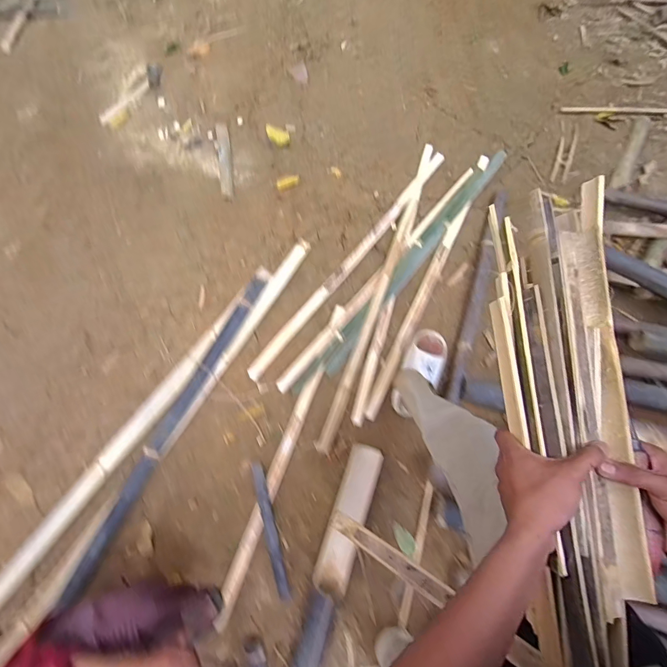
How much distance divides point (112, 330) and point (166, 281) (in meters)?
0.245

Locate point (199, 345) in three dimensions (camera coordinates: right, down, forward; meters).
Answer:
(-0.448, 0.043, 1.283)

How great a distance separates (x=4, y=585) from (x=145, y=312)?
0.933 metres

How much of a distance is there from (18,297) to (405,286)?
1.357m

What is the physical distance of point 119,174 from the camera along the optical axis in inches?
56.69

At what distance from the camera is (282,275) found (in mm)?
1327

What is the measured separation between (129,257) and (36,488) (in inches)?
31.98

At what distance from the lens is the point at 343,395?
123.0 cm

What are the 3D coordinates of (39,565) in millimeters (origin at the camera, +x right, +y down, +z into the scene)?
(-915, 725, 1182)

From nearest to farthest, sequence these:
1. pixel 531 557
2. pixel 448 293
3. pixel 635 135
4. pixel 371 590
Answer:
pixel 531 557 < pixel 371 590 < pixel 448 293 < pixel 635 135

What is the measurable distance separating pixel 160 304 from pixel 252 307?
325mm

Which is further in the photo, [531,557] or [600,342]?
[600,342]

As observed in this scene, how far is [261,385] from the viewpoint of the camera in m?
1.175

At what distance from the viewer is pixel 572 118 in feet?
4.857

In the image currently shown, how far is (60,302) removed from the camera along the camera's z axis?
1.347m

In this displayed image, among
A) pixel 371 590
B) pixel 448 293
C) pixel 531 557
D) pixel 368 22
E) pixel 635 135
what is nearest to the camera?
pixel 531 557

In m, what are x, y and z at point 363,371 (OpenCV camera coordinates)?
(0.099, 0.126, 1.240)

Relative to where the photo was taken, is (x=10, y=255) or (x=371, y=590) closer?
(x=371, y=590)

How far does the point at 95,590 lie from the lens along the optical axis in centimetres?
113.9

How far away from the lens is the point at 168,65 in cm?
157.8

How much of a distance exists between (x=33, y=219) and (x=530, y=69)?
1.963 m

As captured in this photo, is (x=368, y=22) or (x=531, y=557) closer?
(x=531, y=557)

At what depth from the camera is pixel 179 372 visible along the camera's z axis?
4.161 feet
